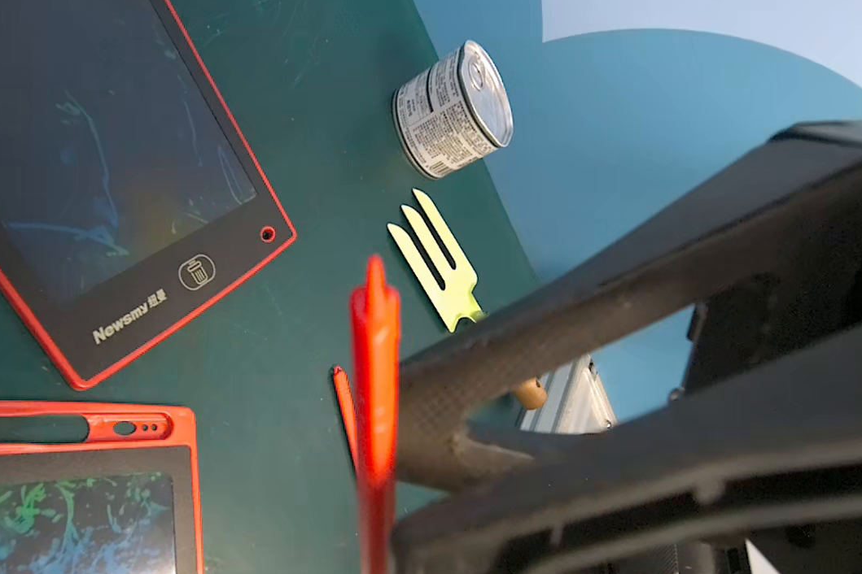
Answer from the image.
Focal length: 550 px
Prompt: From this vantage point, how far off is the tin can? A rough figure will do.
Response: About 15 inches.

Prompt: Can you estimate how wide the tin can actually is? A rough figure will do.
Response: About 3 inches.

